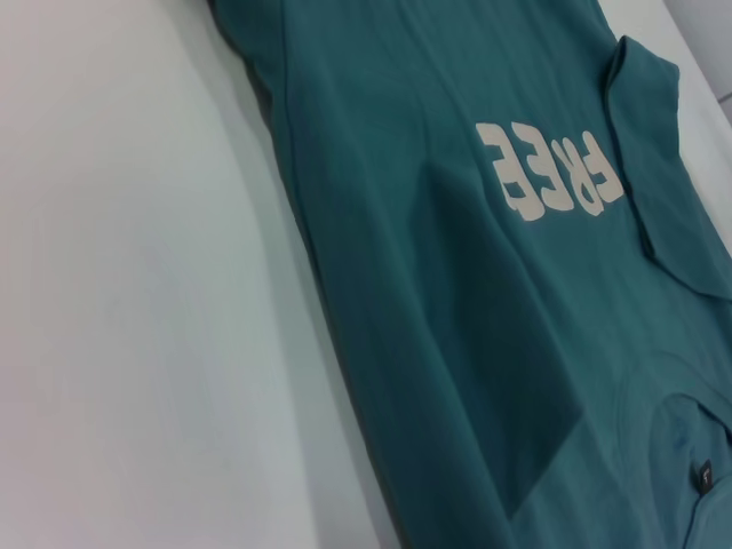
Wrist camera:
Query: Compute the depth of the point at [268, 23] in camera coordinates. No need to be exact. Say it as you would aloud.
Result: twenty-three centimetres
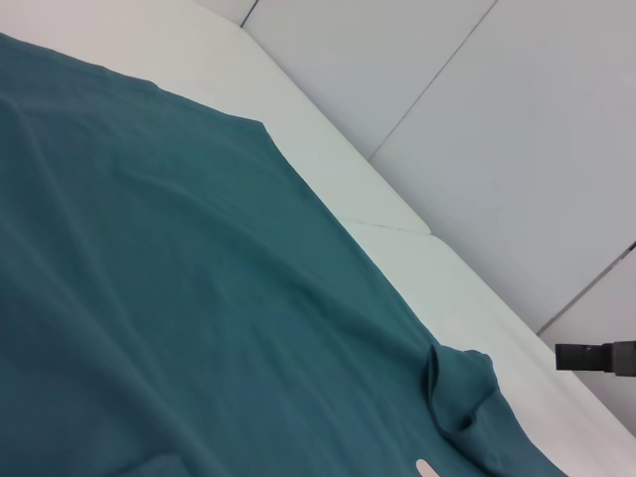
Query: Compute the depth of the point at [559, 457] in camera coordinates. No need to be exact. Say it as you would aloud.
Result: fifty-six centimetres
